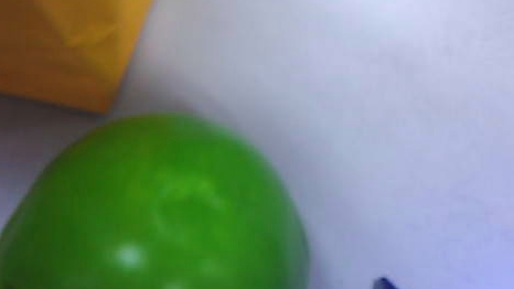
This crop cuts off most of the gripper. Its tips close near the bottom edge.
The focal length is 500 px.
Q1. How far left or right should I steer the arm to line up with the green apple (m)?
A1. left by 0.006m

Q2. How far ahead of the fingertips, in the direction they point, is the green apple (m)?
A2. 0.011m

